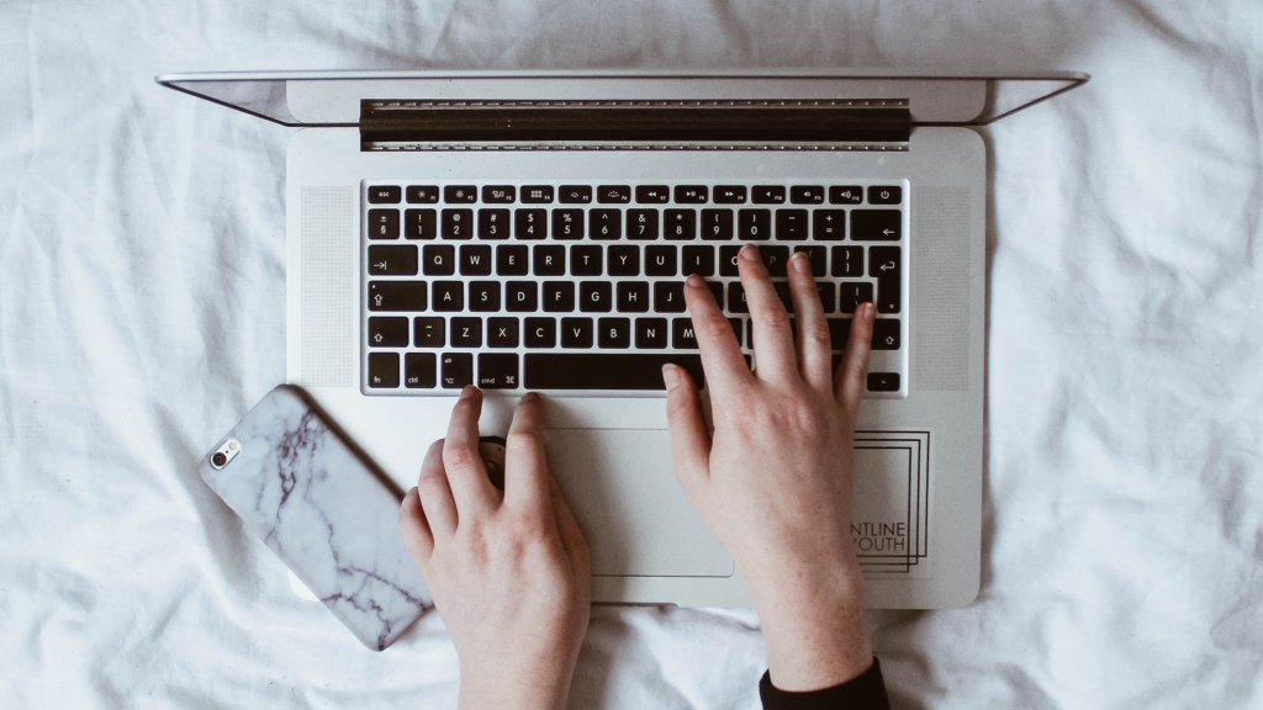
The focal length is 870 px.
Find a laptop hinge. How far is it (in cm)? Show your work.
Location: (633, 125)
Opposite edges: (360, 125), (909, 125)
Apparent size = 909 - 360 = 549 px
Physical size ≈ 26.9 cm
Depth = focal length · physical size / apparent size = 870 · 26.9 / 549 = 42.6 cm
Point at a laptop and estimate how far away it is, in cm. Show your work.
Location: (607, 265)
Opposite edges: (164, 83), (979, 342)
Apparent size = √((979 - 164)² + (342 - 83)²) = 855 px
Physical size ≈ 42.5 cm
Depth = focal length · physical size / apparent size = 870 · 42.5 / 855 = 43.2 cm
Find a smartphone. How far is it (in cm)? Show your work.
Location: (321, 513)
Opposite edges: (248, 414), (407, 626)
Apparent size = √((407 - 248)² + (626 - 414)²) = 265 px
Physical size ≈ 13.7 cm
Depth = focal length · physical size / apparent size = 870 · 13.7 / 265 = 45.0 cm
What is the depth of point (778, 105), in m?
0.423
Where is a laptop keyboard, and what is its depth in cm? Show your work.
Location: (608, 275)
Opposite edges: (365, 298), (903, 253)
Apparent size = √((903 - 365)² + (298 - 253)²) = 540 px
Physical size ≈ 26.8 cm
Depth = focal length · physical size / apparent size = 870 · 26.8 / 540 = 43.2 cm
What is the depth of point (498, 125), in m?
0.428
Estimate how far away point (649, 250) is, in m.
0.433
